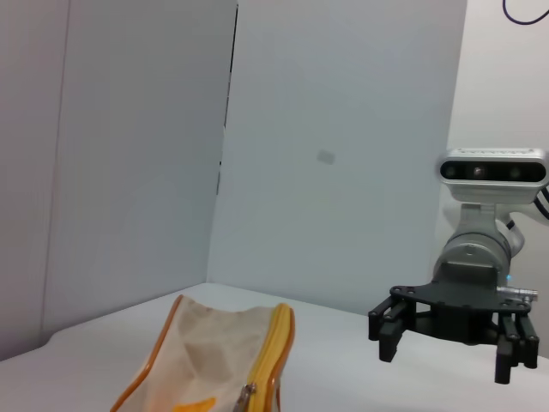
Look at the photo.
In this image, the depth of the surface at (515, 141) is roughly 862mm.
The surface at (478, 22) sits 863mm from the camera.
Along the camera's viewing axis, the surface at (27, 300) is 601mm out.
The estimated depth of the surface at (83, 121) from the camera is 650mm.
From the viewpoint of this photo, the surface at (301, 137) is 958mm away.
